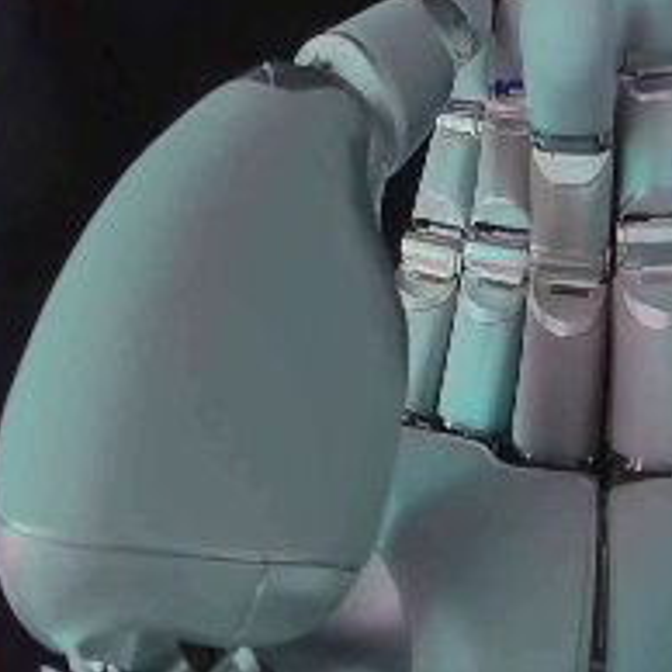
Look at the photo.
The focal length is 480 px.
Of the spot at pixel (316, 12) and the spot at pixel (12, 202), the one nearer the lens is the spot at pixel (316, 12).
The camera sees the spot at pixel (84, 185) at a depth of 66 centimeters.
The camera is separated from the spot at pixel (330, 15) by 59 centimeters.
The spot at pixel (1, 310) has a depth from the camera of 69 centimeters.
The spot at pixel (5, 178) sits 69 centimeters from the camera.
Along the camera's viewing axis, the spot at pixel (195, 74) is 63 centimeters out.
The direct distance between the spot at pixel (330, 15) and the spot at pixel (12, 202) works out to 59 centimeters.
